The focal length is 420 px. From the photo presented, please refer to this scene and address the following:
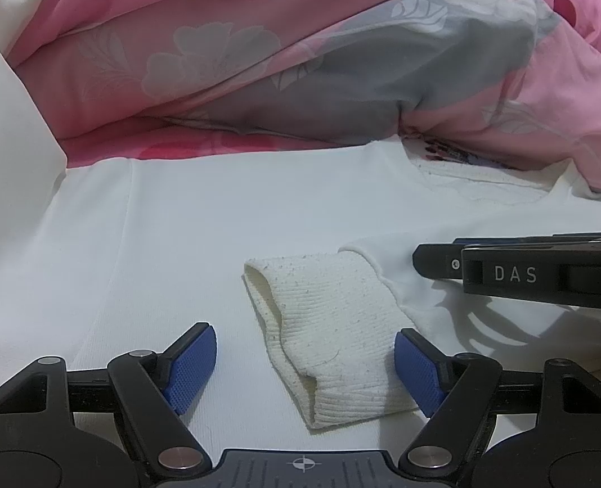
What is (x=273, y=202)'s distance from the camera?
24.6cm

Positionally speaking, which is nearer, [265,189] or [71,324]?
[71,324]

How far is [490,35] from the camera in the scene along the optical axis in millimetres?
283

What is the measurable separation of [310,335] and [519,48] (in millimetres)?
300

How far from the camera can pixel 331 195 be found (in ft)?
0.858

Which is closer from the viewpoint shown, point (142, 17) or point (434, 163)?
point (142, 17)

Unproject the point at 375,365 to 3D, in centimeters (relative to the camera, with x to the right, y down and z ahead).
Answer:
(2.7, 4.5, 15.0)

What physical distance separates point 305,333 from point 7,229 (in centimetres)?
15.0

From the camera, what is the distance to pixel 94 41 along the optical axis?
239 millimetres

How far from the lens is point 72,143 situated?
282 millimetres

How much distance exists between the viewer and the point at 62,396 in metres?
0.074

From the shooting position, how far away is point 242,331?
163 millimetres

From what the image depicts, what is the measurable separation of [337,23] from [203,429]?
285 millimetres

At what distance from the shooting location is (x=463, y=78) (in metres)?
0.312

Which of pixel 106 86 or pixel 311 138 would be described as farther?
pixel 311 138

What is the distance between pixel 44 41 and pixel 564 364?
0.321m

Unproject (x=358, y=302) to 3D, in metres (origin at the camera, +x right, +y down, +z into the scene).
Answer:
(0.024, 0.025, 0.177)

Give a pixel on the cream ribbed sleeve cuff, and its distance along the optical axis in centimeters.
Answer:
(332, 346), 15.6 centimeters
